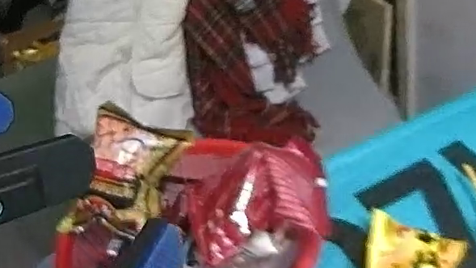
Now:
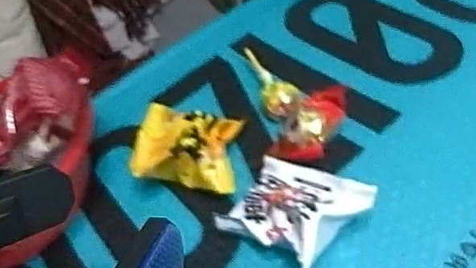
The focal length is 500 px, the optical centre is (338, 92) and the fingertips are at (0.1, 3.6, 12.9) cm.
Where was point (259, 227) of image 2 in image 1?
out of view
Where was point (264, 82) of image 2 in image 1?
out of view
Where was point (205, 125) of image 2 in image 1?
[438, 249]
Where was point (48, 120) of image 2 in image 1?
[286, 224]
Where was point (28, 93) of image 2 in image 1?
[272, 195]
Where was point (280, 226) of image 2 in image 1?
out of view
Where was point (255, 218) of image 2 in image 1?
out of view
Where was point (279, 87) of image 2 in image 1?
out of view
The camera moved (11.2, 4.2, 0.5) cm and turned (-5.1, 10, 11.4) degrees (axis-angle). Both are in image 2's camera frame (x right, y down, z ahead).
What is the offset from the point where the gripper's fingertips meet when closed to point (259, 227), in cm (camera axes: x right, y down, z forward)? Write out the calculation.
Same point in image 1: out of view, so can't triangulate
Depth: about 25.7 cm
Right of the camera: about -4.2 cm
Down from the camera: about 7.2 cm
From the fingertips = (right, down, depth) - fingertips = (-4.2, 7.2, 25.7) - (0.1, 3.6, 12.9) = (-4.3, 3.6, 12.8) cm
Would the fingertips close on that exact spot? no
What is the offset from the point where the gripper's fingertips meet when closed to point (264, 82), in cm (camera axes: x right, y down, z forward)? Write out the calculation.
Same point in image 1: out of view, so can't triangulate
Depth: about 36.2 cm
Right of the camera = (x - centre x) * depth / focal length = (264 - 338) * 36.2 / 500 = -5.4 cm
Down from the camera = (y - centre y) * depth / focal length = (82 - 92) * 36.2 / 500 = -0.7 cm
From the fingertips = (right, down, depth) - fingertips = (-5.4, -0.7, 36.2) - (0.1, 3.6, 12.9) = (-5.5, -4.3, 23.3) cm
Would the fingertips close on that exact spot? no
